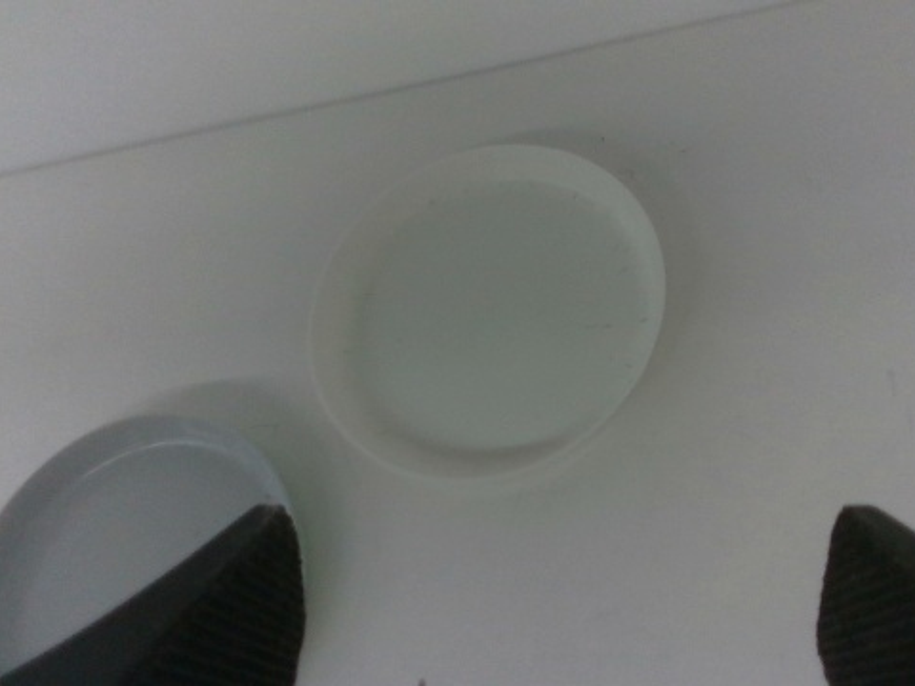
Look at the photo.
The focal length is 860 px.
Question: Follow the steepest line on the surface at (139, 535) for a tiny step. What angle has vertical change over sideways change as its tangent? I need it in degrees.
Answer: 0 deg

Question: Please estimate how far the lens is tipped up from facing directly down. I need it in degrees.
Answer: 31 deg

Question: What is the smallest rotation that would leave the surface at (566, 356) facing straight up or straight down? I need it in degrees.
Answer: 1 deg

